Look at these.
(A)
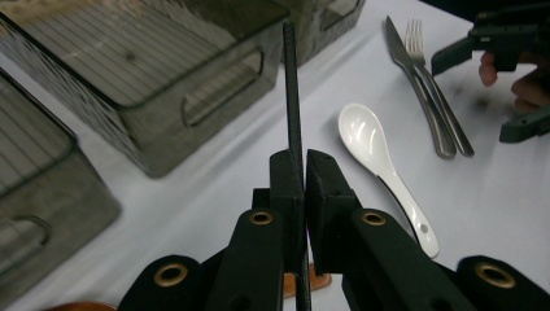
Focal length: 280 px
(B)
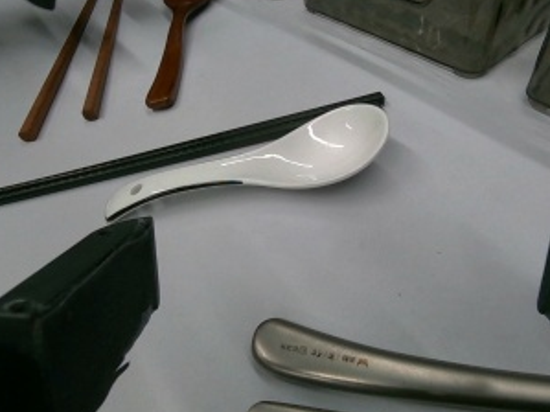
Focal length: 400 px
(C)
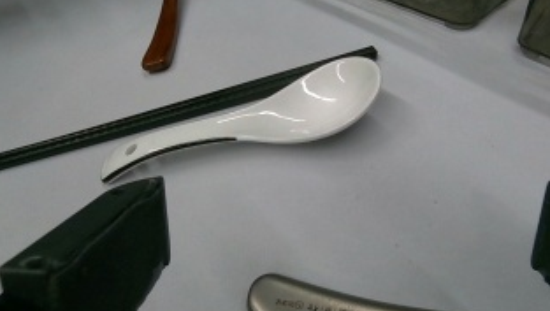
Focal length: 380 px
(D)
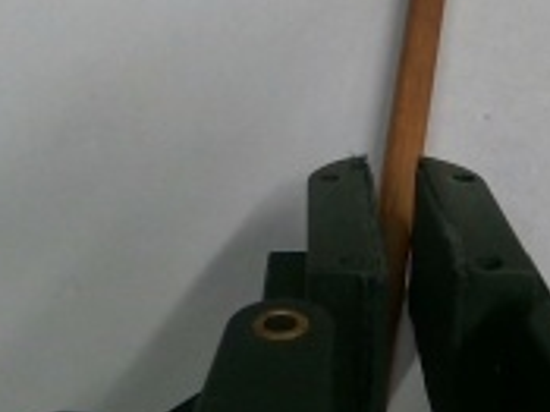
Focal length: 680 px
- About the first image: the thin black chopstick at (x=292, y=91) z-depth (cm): 11.8
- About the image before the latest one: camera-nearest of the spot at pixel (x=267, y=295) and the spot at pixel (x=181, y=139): spot at pixel (x=267, y=295)
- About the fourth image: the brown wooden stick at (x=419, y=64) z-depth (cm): 12.4
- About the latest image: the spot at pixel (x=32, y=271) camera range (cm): 11.2
